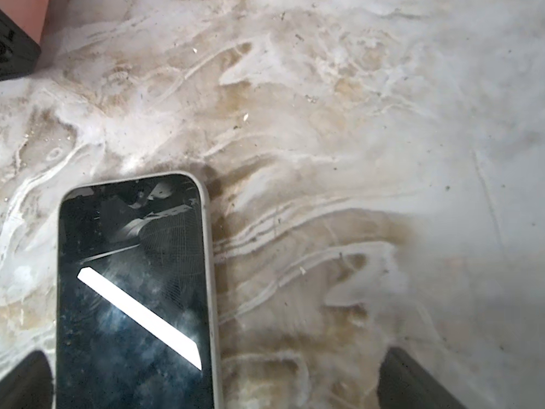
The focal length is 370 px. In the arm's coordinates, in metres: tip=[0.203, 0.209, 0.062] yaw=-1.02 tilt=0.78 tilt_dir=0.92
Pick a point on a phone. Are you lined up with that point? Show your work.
Phone: pixel (138, 379)
Where the gripper would land if lowered vertically: (257, 333)
Error right in the picture ≈ -0.045 m
Error up in the picture ≈ -0.017 m
Picture right, in the arm's axes = (cos(yaw), sin(yaw)) = (cos(-1.02), sin(-1.02)) = (0.523, -0.852)
Picture up, in the arm's axes = (-sin(yaw), cos(yaw)) = (0.852, 0.523)
Move = error right × picture right + error up × picture up = -0.045 × (0.523, -0.852) + (-0.017) × (0.852, 0.523) = (-0.038, 0.029) m
New position = tip + move = (0.203, 0.209) + (-0.038, 0.029) = (0.165, 0.238) m
Length of the move = √((-0.038)² + 0.029²) = 0.048 m
Lined up (within 0.02 m)? 0.048 ≥ 0.02, so no
